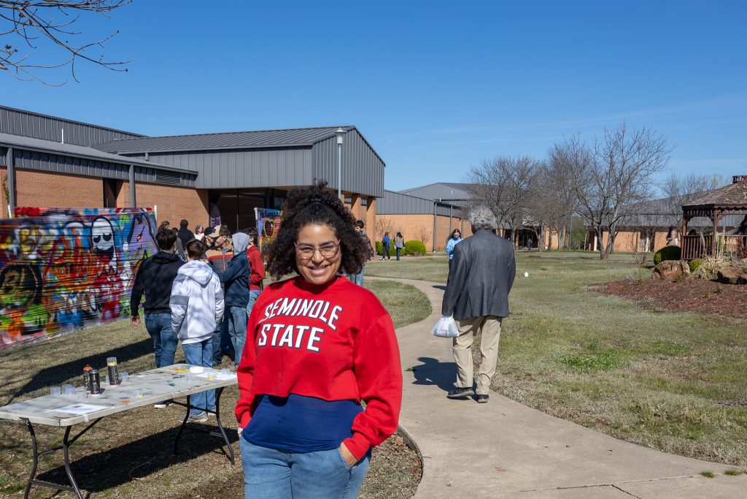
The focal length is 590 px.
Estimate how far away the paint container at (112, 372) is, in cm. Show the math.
Opposite edges: (111, 356), (114, 385)
Actual span ≈ 22.6 cm
Span in pixels = sqrt((114 - 111)^2 + (385 - 356)^2) = 29 px
Depth = focal length * actual span / span in pixels = 590 * 22.6 / 29 = 459.8 cm
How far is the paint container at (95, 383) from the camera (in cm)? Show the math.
Opposite edges: (93, 368), (95, 395)
Actual span ≈ 18.9 cm
Span in pixels = sqrt((95 - 93)^2 + (395 - 368)^2) = 27 px
Depth = focal length * actual span / span in pixels = 590 * 18.9 / 27 = 413.0 cm
